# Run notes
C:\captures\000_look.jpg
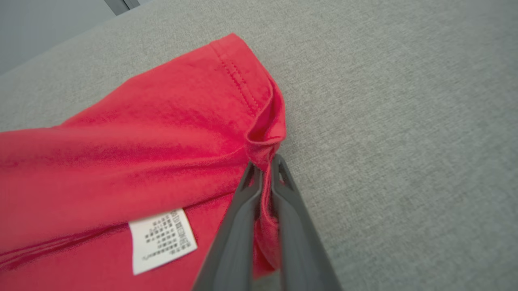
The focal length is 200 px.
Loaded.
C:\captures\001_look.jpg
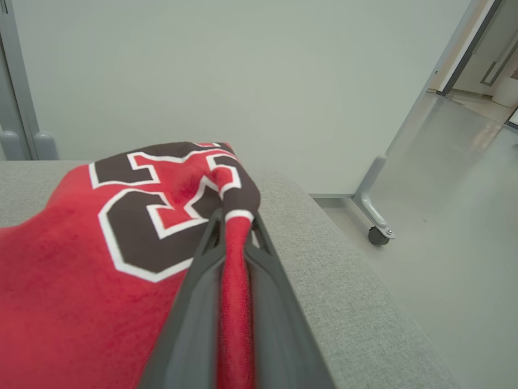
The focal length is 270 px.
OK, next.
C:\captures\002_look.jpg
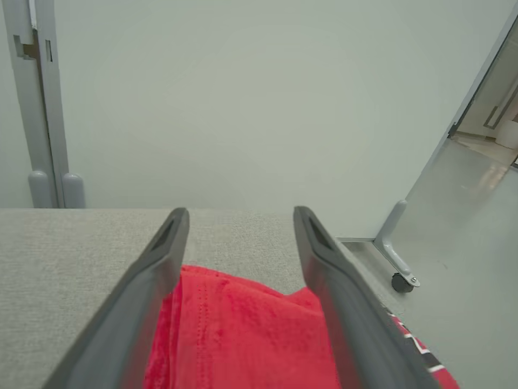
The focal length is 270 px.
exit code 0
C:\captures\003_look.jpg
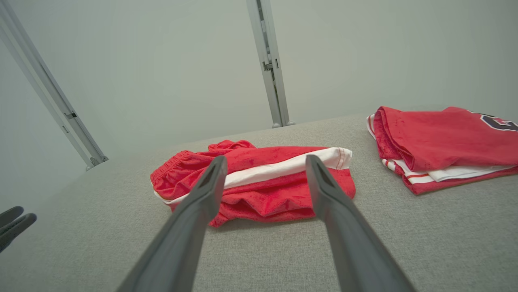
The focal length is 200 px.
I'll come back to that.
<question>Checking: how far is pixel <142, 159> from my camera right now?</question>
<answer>Around 54.3 centimetres</answer>
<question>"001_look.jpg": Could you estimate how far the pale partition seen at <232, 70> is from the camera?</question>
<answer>Around 60.0 centimetres</answer>
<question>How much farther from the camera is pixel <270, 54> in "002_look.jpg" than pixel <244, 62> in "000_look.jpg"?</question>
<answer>44.1 centimetres</answer>
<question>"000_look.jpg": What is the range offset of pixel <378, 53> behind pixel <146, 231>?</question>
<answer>Around 3.7 centimetres</answer>
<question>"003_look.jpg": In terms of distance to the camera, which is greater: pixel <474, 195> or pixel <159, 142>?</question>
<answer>Pixel <159, 142></answer>
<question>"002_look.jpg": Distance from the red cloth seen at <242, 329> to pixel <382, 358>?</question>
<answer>Around 12.4 centimetres</answer>
